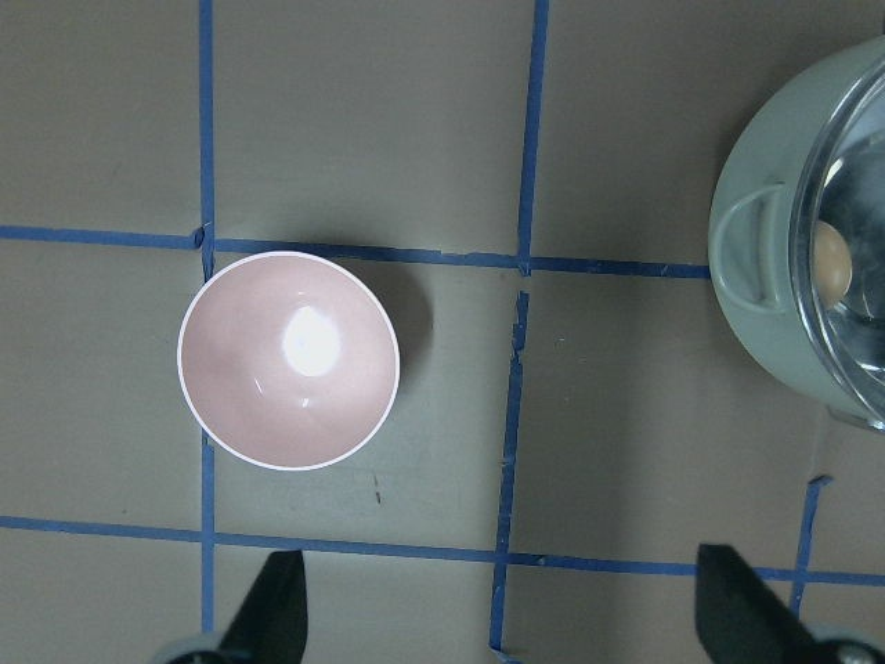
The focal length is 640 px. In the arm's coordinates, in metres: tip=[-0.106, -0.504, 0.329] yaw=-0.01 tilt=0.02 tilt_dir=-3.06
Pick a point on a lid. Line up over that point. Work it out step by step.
Lid: at (837, 234)
Where the gripper would land: (476, 358)
Offset right in the picture ≈ 0.228 m
Offset up in the picture ≈ 0.085 m
Picture right, in the arm's axes = (cos(yaw), sin(yaw)) = (cos(-0.01), sin(-0.01)) = (1.000, -0.010)
Picture up, in the arm's axes = (-sin(yaw), cos(yaw)) = (0.010, 1.000)
Move = offset right · picture right + offset up · picture up = 0.228 · (1.000, -0.010) + 0.085 · (0.010, 1.000) = (0.229, 0.083) m
Target = tip + move = (-0.106, -0.504) + (0.229, 0.083) = (0.123, -0.421) m
Length of the move = √(0.229² + 0.083²) = 0.244 m
Lined up before the move (within 0.02 m)? 0.244 ≥ 0.02, so no
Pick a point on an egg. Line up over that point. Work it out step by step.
Egg: at (831, 266)
Where the gripper would land: (476, 358)
Offset right in the picture ≈ 0.219 m
Offset up in the picture ≈ 0.065 m
Picture right, in the arm's axes = (cos(yaw), sin(yaw)) = (cos(-0.01), sin(-0.01)) = (1.000, -0.010)
Picture up, in the arm's axes = (-sin(yaw), cos(yaw)) = (0.010, 1.000)
Move = offset right · picture right + offset up · picture up = 0.219 · (1.000, -0.010) + 0.065 · (0.010, 1.000) = (0.220, 0.063) m
Target = tip + move = (-0.106, -0.504) + (0.220, 0.063) = (0.114, -0.441) m
Length of the move = √(0.220² + 0.063²) = 0.229 m
Lined up before the move (within 0.02 m)? 0.229 ≥ 0.02, so no
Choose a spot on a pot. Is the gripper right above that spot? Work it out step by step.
Pot: at (797, 215)
Where the gripper would land: (476, 358)
Offset right in the picture ≈ 0.171 m
Offset up in the picture ≈ 0.095 m
Picture right, in the arm's axes = (cos(yaw), sin(yaw)) = (cos(-0.01), sin(-0.01)) = (1.000, -0.010)
Picture up, in the arm's axes = (-sin(yaw), cos(yaw)) = (0.010, 1.000)
Move = offset right · picture right + offset up · picture up = 0.171 · (1.000, -0.010) + 0.095 · (0.010, 1.000) = (0.172, 0.093) m
Target = tip + move = (-0.106, -0.504) + (0.172, 0.093) = (0.066, -0.411) m
Length of the move = √(0.172² + 0.093²) = 0.196 m
Lined up (within 0.02 m)? 0.196 ≥ 0.02, so no
